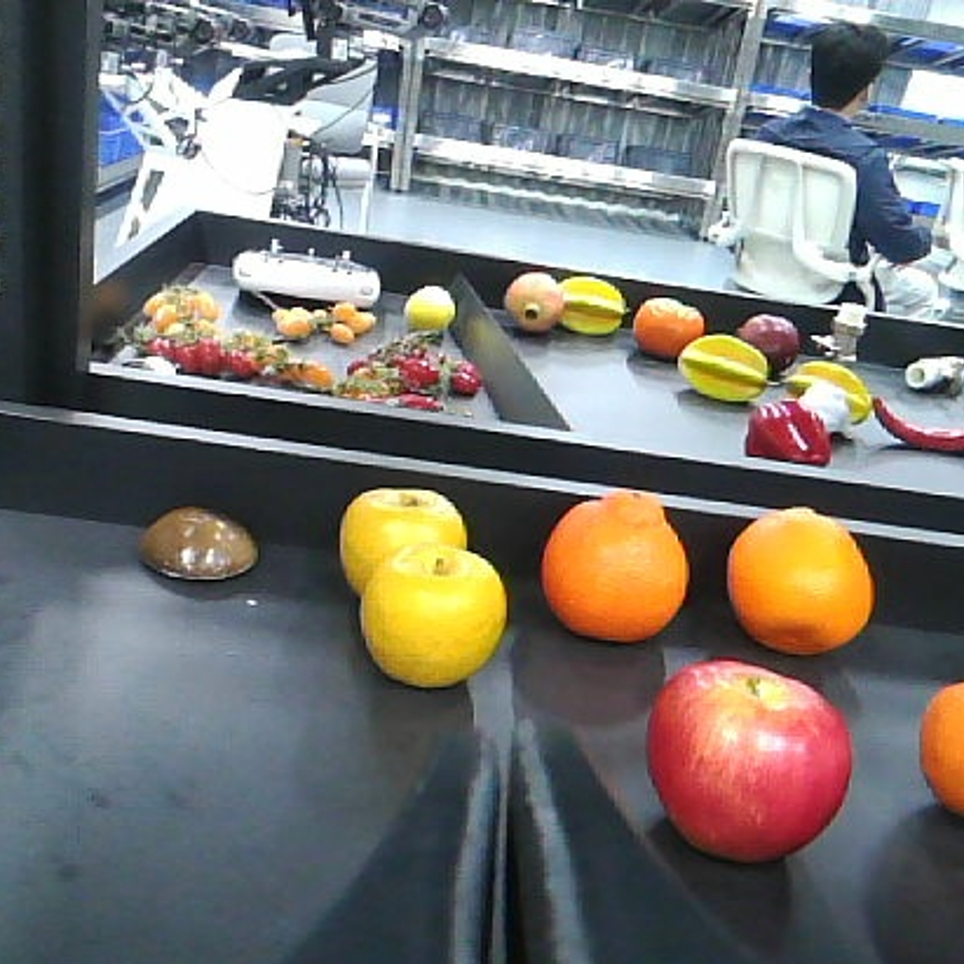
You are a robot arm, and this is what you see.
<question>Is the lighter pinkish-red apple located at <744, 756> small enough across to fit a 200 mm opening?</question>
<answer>Yes.</answer>
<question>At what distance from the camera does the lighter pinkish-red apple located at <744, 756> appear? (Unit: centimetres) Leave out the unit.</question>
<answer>53.8</answer>
